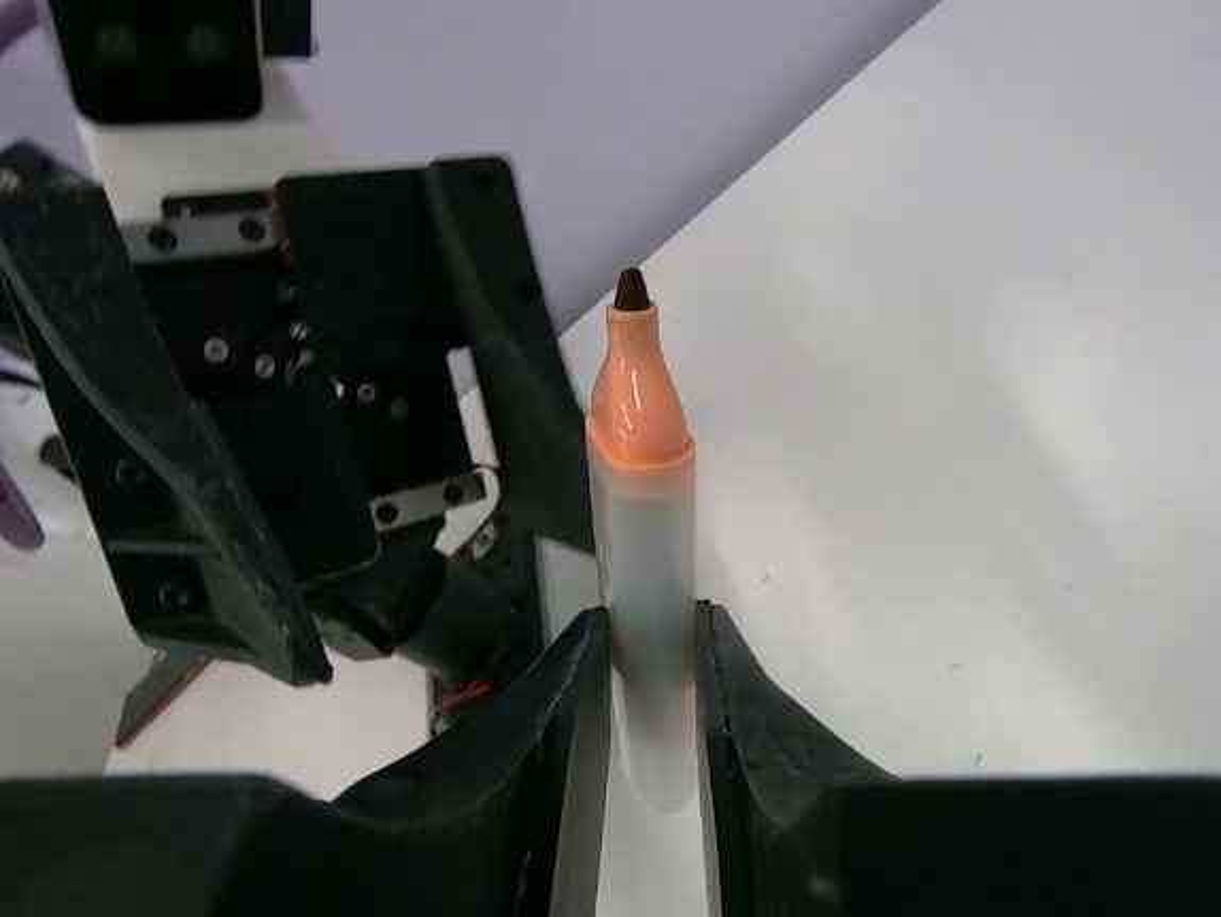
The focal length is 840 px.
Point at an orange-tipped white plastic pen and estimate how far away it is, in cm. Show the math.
Pixel: (641, 445)
Edges: (596, 539), (694, 539)
Size in pixels = 694 - 596 = 98 px
Real size ≈ 1.5 cm
Distance from the camera = focal length * real size / size in pixels = 840 * 1.5 / 98 = 12.9 cm
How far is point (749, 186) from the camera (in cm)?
59.9
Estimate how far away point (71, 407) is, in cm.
17.6
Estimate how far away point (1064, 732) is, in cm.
26.8
